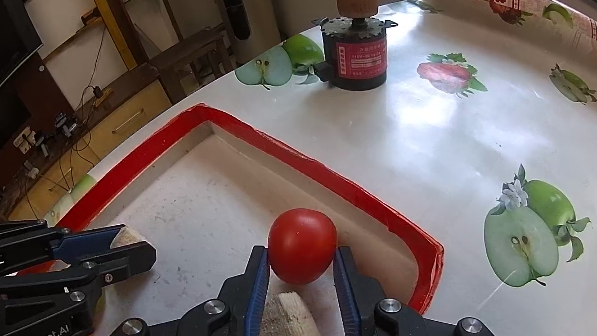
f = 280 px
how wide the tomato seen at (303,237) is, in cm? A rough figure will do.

3 cm

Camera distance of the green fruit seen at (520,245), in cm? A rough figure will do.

12 cm

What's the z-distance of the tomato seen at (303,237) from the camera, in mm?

110 mm

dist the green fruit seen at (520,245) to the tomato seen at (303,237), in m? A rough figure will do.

0.13 m

